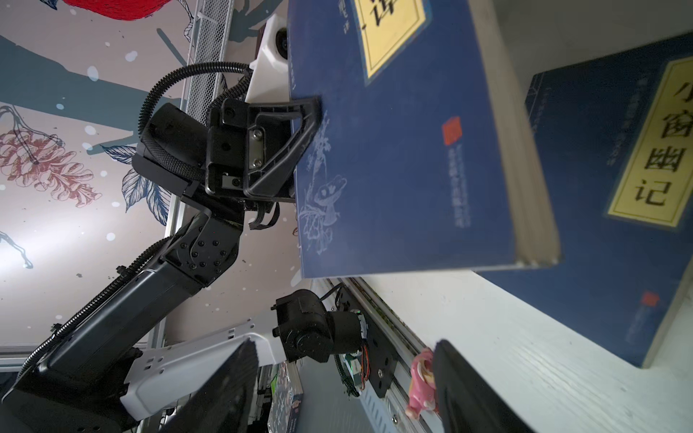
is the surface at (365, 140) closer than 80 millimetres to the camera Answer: no
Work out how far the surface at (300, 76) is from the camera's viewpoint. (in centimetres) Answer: That's 16.7 centimetres.
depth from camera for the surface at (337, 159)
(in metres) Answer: It's roughly 0.126 metres from the lens.
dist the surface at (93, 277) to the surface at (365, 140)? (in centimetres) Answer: Looks like 73.0 centimetres.
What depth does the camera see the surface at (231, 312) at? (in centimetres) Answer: Close to 66.1 centimetres.
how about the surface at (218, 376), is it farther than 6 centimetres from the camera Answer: yes
